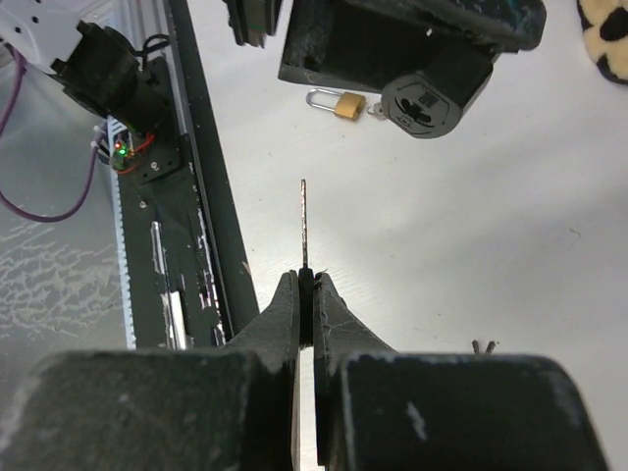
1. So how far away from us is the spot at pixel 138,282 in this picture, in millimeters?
464 millimeters
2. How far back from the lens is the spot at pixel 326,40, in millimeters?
164 millimeters
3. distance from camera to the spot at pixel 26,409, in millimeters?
32 millimeters
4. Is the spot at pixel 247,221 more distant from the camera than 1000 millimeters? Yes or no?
no
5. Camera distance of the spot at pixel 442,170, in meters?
0.385 meters
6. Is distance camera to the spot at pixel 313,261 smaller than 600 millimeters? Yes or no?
yes
